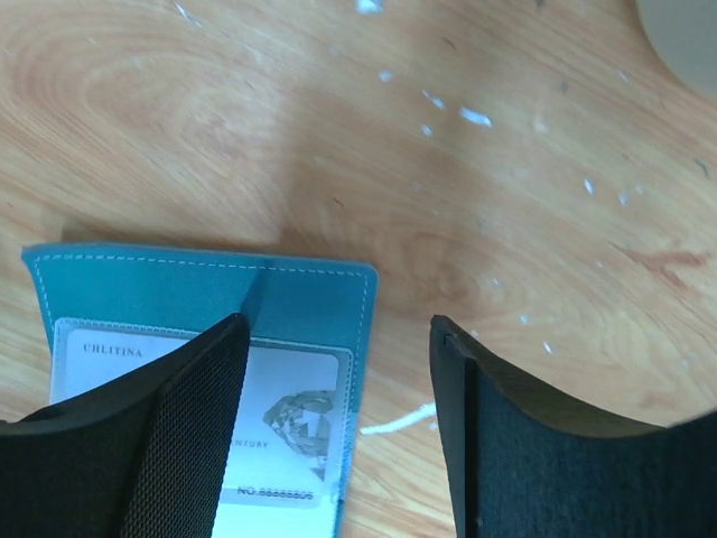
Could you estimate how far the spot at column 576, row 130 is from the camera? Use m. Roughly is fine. The distance between the lens and the spot at column 576, row 130 is 0.13 m.
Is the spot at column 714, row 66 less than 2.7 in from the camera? Nope
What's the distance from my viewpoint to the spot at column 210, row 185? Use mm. The spot at column 210, row 185 has a depth from the camera of 141 mm.
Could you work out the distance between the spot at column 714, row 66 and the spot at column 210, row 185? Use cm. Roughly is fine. Measured in 3D, the distance from the spot at column 714, row 66 to the spot at column 210, row 185 is 12 cm.
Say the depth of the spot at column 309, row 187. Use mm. The z-distance from the camera to the spot at column 309, row 187 is 140 mm.
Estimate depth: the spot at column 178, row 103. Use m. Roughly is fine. The camera sees the spot at column 178, row 103 at a depth of 0.13 m.
